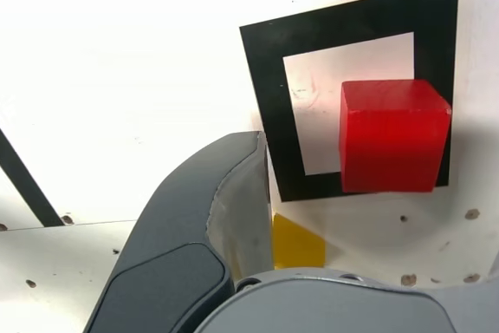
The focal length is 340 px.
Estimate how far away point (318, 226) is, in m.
0.220
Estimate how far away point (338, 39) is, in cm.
16.0
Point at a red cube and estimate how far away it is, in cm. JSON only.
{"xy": [394, 121], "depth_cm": 13.7}
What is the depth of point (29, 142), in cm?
21.9
